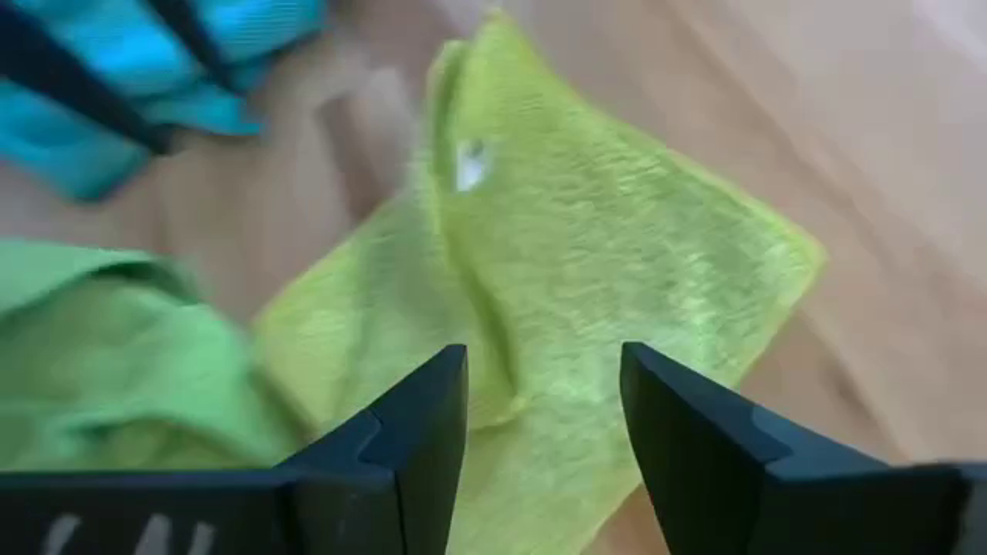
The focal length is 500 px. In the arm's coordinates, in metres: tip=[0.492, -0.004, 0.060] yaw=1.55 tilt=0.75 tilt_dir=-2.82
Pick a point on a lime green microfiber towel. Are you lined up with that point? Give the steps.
Lime green microfiber towel: pixel (563, 245)
Going straight down, the gripper lands at: (588, 394)
Gap right in the picture ≈ -0.005 m
Gap up in the picture ≈ 0.050 m
Picture right, in the arm's axes = (cos(yaw), sin(yaw)) = (cos(1.55), sin(1.55)) = (0.021, 1.000)
Picture up, in the arm's axes = (-sin(yaw), cos(yaw)) = (-1.000, 0.021)
Move = gap right * picture right + gap up * picture up = -0.005 * (0.021, 1.000) + 0.050 * (-1.000, 0.021) = (-0.050, -0.004) m
New position = tip + move = (0.492, -0.004) + (-0.050, -0.004) = (0.442, -0.008) m
Distance to move = sqrt((-0.050)^2 + (-0.004)^2) = 0.050 m
Lined up (within 0.02 m)? 0.050 >= 0.02, so no
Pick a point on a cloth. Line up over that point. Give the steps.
Cloth: pixel (134, 393)
Going straight down, the gripper lands at: (588, 394)
Gap right in the picture ≈ -0.161 m
Gap up in the picture ≈ 0.001 m
Picture right, in the arm's axes = (cos(yaw), sin(yaw)) = (cos(1.55), sin(1.55)) = (0.021, 1.000)
Picture up, in the arm's axes = (-sin(yaw), cos(yaw)) = (-1.000, 0.021)
Move = gap right * picture right + gap up * picture up = -0.161 * (0.021, 1.000) + 0.001 * (-1.000, 0.021) = (-0.004, -0.161) m
New position = tip + move = (0.492, -0.004) + (-0.004, -0.161) = (0.488, -0.165) m
Distance to move = sqrt((-0.004)^2 + (-0.161)^2) = 0.161 m
Already lined up (within 0.02 m)? 0.161 >= 0.02, so no
